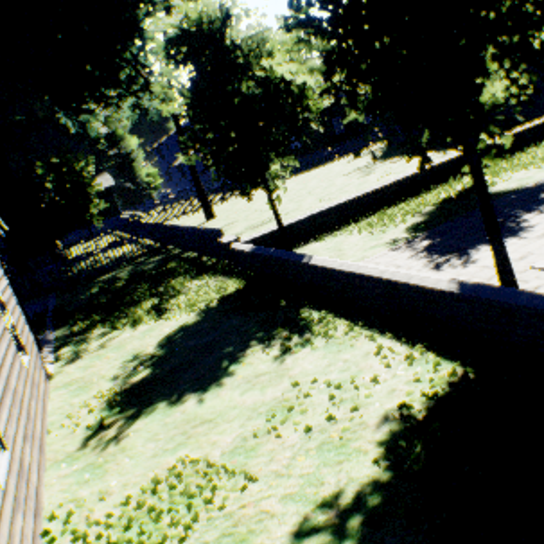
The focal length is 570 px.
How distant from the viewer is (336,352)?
9.16 metres

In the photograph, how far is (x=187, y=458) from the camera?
7.64 m

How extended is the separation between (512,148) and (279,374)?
54.8ft

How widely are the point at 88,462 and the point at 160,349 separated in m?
4.36

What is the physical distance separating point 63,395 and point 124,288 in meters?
10.3

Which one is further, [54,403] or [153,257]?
[153,257]

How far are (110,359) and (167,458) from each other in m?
6.08

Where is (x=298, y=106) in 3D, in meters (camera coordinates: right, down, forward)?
(0.80, -4.63, 15.72)

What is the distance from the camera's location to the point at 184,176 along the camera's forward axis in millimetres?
80448

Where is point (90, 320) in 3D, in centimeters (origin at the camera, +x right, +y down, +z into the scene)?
(-544, 142, 1819)

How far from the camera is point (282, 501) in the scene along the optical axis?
6004 millimetres

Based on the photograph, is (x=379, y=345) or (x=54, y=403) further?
(x=54, y=403)

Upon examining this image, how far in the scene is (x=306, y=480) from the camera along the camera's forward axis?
6.20 meters

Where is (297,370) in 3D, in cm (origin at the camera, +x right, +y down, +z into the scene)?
(43, 151, 904)

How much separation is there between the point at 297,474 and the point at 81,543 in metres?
2.50

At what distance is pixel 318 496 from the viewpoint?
586cm

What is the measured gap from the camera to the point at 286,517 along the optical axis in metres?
5.74

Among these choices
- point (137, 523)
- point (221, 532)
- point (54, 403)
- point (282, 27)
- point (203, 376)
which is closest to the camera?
point (221, 532)

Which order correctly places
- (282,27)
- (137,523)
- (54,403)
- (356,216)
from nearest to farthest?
(137,523)
(282,27)
(54,403)
(356,216)

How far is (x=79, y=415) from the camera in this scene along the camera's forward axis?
10.7m

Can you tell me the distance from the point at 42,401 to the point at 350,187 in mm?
20320

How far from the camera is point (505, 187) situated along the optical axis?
16.3 metres
